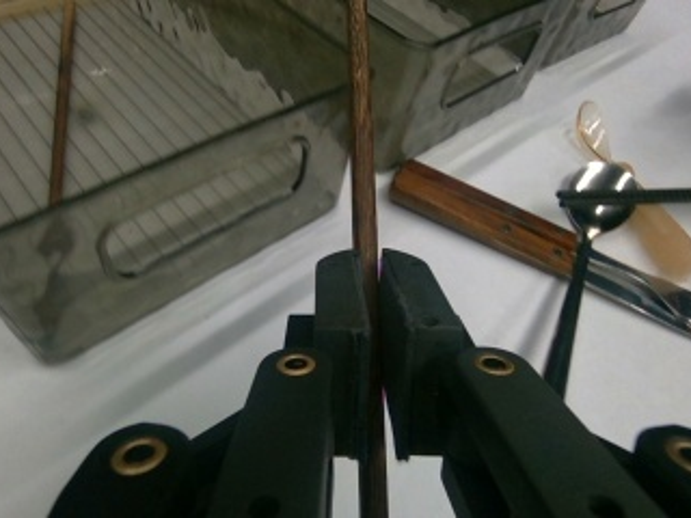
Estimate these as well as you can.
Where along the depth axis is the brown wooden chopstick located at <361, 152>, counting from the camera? I'd estimate 4.4 inches.
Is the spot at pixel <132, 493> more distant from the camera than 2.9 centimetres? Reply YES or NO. YES.
